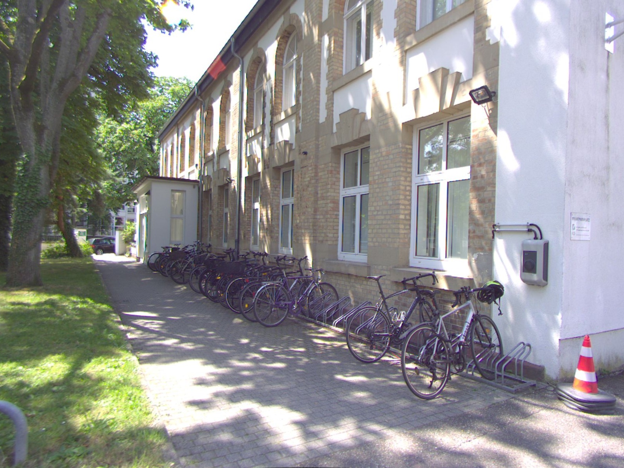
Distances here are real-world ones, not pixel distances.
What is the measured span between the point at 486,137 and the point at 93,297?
24.8 feet

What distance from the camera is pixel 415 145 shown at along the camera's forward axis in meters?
6.41

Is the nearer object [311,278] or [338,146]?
[311,278]

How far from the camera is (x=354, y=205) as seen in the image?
25.2ft

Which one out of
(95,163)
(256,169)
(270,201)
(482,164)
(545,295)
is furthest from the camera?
(95,163)

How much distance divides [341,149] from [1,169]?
34.1ft

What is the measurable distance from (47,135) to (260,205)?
17.3ft

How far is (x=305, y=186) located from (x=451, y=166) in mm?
3434

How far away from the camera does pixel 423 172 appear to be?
612 cm

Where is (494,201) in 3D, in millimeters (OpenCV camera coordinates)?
(2207, -374, 4685)

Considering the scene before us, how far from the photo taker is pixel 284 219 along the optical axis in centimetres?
1083

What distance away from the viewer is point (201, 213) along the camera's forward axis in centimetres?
1666

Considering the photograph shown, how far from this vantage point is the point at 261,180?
11.0 metres

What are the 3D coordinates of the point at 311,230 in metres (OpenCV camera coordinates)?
(-0.01, -0.08, 8.45)

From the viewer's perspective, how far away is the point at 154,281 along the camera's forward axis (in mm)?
11593

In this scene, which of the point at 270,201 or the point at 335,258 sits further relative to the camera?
the point at 270,201

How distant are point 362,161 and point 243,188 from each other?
5.27 metres

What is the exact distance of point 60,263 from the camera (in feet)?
51.3

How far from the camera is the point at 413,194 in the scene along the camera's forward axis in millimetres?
6387

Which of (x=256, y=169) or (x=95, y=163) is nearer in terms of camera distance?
(x=256, y=169)

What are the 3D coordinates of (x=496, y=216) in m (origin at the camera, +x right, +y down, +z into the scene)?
(2.22, -0.20, 4.66)

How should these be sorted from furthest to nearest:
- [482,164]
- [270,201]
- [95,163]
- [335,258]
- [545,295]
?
[95,163] → [270,201] → [335,258] → [482,164] → [545,295]

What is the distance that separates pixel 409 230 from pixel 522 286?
7.36ft
